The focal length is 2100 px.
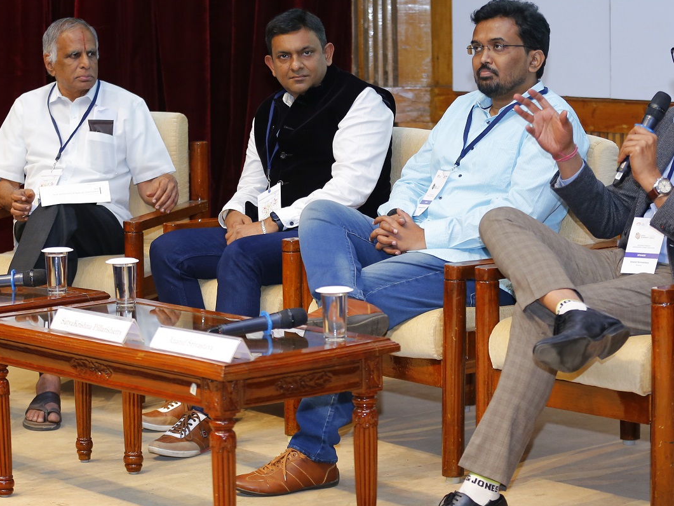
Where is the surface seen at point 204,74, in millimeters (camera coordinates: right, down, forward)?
(-558, -748, 8802)

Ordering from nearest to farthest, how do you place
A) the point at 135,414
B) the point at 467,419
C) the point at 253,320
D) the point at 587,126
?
1. the point at 253,320
2. the point at 135,414
3. the point at 467,419
4. the point at 587,126

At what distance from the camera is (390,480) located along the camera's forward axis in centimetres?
530

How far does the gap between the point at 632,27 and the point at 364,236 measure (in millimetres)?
2384

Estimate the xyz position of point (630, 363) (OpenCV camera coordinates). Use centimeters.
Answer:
(65, 24, 461)

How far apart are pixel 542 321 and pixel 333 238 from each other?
39.7 inches

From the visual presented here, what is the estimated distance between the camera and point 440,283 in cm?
548

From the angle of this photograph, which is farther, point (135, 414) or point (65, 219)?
point (65, 219)

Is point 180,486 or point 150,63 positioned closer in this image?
point 180,486

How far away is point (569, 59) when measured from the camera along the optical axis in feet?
26.7

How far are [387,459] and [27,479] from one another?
3.16 ft

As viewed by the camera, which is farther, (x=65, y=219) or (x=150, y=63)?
(x=150, y=63)

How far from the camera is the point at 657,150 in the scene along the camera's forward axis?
17.2 ft

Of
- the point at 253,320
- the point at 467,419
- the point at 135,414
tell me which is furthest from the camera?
the point at 467,419

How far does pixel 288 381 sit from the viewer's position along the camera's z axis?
420 cm

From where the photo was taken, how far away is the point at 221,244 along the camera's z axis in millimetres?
6482

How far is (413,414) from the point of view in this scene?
21.4 feet

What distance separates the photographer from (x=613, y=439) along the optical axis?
601 cm

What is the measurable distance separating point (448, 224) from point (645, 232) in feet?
2.32

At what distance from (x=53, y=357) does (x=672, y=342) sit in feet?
4.47

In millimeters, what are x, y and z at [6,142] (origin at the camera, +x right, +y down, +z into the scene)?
(-1141, -381, 7253)

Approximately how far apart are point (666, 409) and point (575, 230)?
139 cm

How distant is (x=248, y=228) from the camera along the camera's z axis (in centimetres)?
645
